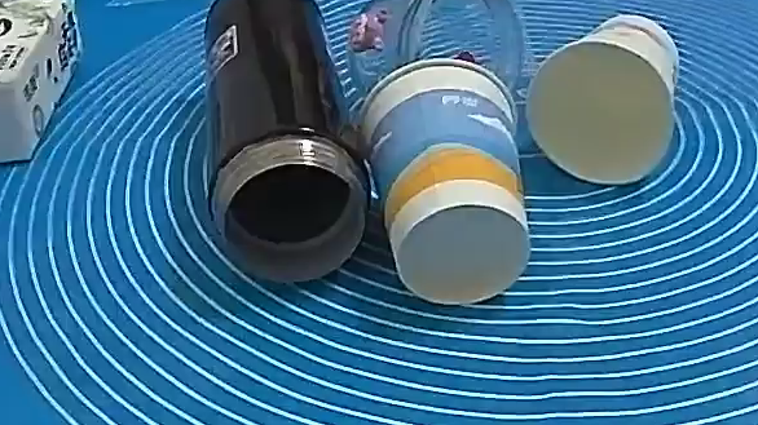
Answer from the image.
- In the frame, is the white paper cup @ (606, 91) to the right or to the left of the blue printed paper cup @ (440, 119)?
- Right
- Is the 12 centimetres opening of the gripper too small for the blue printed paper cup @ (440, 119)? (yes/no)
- No
